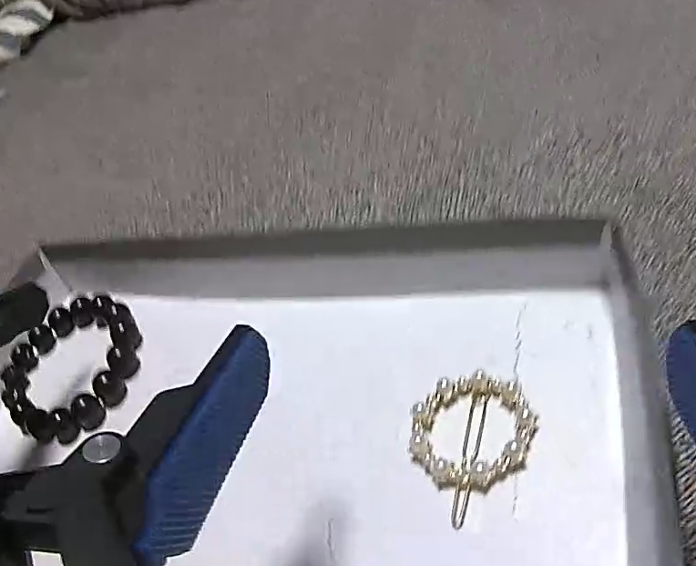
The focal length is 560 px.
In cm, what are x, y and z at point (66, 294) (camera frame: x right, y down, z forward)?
(-16.2, 1.3, 29.4)

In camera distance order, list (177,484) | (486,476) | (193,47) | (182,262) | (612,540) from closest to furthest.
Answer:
(177,484)
(612,540)
(486,476)
(182,262)
(193,47)

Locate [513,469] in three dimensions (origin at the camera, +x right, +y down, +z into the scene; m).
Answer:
(0.048, 0.059, 0.161)

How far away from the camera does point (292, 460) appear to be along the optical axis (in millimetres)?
191

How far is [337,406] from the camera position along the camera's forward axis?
0.658 ft

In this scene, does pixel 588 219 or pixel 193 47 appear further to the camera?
pixel 193 47

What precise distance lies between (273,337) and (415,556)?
0.11m

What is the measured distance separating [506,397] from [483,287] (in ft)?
0.16

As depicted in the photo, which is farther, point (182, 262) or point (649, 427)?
point (182, 262)

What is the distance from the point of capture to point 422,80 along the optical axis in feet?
1.18

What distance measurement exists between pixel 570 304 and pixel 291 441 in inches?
4.43

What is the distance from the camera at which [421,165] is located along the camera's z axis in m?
0.29

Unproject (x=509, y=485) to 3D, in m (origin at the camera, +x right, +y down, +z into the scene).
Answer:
(0.046, 0.063, 0.159)

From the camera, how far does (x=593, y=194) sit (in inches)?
9.22

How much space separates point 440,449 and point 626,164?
6.44 inches

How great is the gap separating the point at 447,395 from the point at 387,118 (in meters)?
0.20

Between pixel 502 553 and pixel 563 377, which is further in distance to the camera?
pixel 563 377

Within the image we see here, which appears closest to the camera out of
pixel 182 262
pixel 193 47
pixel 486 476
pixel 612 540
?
pixel 612 540

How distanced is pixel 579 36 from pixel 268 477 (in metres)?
0.34

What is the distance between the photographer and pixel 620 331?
0.569 feet

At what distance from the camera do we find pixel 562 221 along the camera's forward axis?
0.595 ft

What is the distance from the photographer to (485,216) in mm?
247

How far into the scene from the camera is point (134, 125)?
1.454 ft
